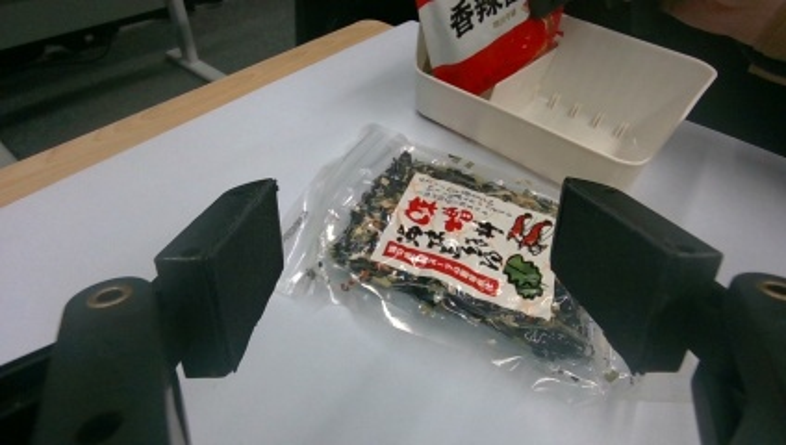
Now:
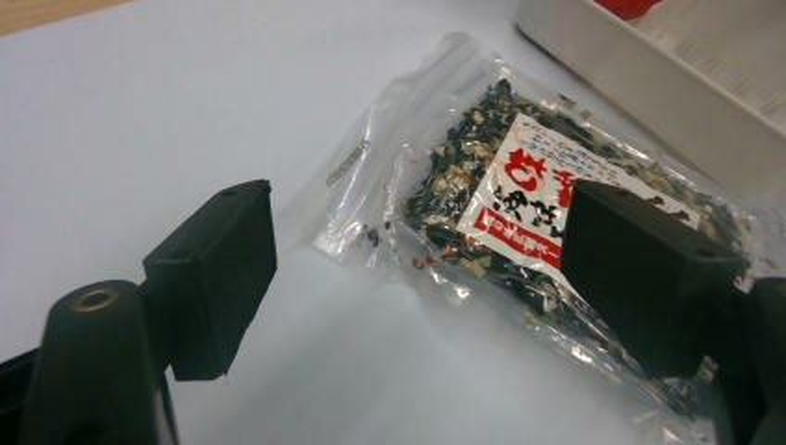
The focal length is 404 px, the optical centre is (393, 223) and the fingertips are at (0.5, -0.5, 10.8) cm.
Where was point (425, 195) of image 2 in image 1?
[346, 239]
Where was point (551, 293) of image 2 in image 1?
[439, 290]
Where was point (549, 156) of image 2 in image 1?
[439, 199]
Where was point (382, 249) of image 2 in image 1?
[318, 281]
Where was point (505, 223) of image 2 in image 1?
[405, 249]
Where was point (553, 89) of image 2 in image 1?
[444, 152]
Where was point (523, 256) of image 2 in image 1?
[419, 269]
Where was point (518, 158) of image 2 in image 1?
[415, 204]
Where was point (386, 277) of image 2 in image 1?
[324, 301]
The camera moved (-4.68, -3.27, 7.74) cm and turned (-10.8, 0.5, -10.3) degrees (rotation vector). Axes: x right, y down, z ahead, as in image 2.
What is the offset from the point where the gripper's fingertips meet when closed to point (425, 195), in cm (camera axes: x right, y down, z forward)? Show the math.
In image 1: (346, 239)
Lens distortion: small
Without the rotation = (346, 239) rotated by (10.8, -0.5, 10.3) degrees = (347, 154)
Shift in x = 347 − 425 = -78 px
Pixels from centre = 347 − 393 = -46 px
Depth = (focal length × move right − pixels from centre × move ahead) ÷ shift = (404 × (-4.68) − (-46) × 7.74) ÷ (-78) = (-1890.72 − (-356.04)) ÷ (-78) = -1534.68 ÷ (-78) = 19.7 cm
Right of the camera = (x − centre x) × depth ÷ focal length = (425 − 393) × 19.7 ÷ 404 = 1.6 cm
Down from the camera = (y − centre y) × depth ÷ focal length = (195 − 223) × 19.7 ÷ 404 = -1.4 cm
From the fingertips = (right, down, depth) − fingertips = (1.6, -1.4, 19.7) − (0.5, -0.5, 10.8) = (1.1, -0.9, 8.9) cm
Between the fingers? no
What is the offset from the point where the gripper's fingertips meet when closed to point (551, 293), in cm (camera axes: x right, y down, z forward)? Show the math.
In image 1: (439, 290)
Lens distortion: small
Without the rotation = (439, 290) rotated by (10.8, -0.5, 10.3) degrees = (429, 220)
Shift in x = 429 − 551 = -122 px
Pixels from centre = 429 − 393 = 36 px
Depth = (focal length × move right − pixels from centre × move ahead) ÷ shift = (404 × (-4.68) − 36 × 7.74) ÷ (-122) = (-1890.72 − 278.64) ÷ (-122) = -2169.36 ÷ (-122) = 17.8 cm
Right of the camera = (x − centre x) × depth ÷ focal length = (551 − 393) × 17.8 ÷ 404 = 7.0 cm
Down from the camera = (y − centre y) × depth ÷ focal length = (293 − 223) × 17.8 ÷ 404 = 3.1 cm
From the fingertips = (right, down, depth) − fingertips = (7.0, 3.1, 17.8) − (0.5, -0.5, 10.8) = (6.5, 3.6, 7.0) cm
Between the fingers? no
